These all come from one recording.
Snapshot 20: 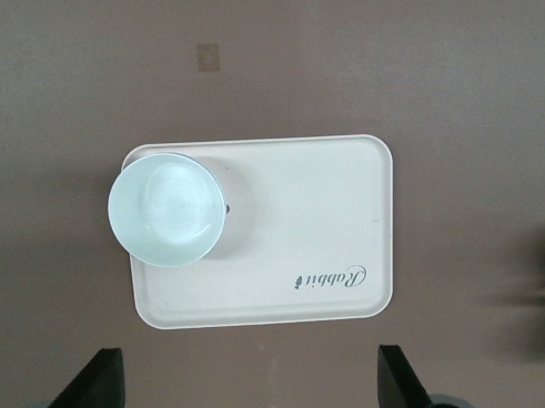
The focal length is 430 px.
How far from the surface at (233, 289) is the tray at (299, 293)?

Somewhere around 7.9 centimeters.

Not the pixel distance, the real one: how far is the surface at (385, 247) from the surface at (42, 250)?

About 40.5 centimeters, straight-line.

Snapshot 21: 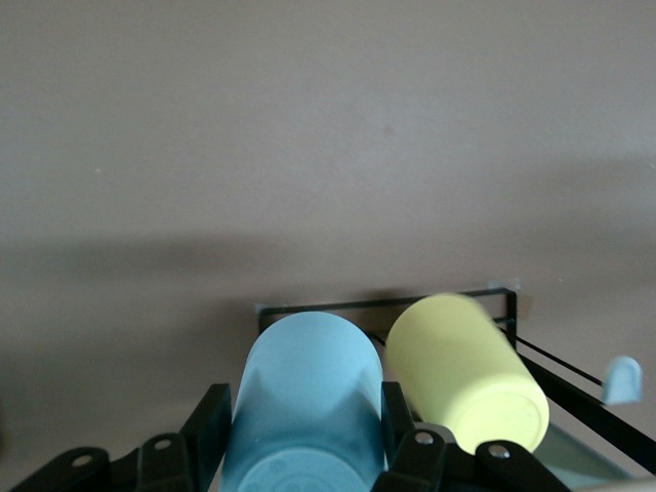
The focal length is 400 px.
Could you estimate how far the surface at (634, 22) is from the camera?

Roughly 34.7 centimeters.

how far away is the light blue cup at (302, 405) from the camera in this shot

It's roughly 13.1 centimeters from the lens.

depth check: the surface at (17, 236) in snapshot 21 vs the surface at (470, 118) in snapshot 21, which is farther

That's the surface at (470, 118) in snapshot 21.

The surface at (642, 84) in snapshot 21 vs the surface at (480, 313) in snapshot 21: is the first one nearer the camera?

nope

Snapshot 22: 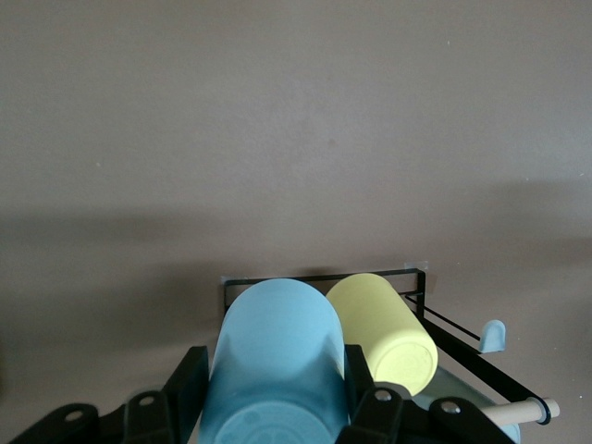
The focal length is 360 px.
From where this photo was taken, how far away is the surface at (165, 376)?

It's about 37.0 centimeters away.

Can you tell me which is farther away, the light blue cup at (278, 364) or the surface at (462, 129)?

The surface at (462, 129), I'd say.

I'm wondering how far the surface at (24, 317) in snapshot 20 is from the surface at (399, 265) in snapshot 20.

Roughly 45.6 centimeters.

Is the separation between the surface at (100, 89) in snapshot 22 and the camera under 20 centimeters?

nope

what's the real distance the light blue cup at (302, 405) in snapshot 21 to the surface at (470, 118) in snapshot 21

Around 29.1 centimeters, point to point.

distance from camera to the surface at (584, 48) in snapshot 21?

Roughly 34.3 centimeters from the viewpoint.

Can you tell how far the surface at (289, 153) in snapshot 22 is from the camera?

36.8 centimeters or so.

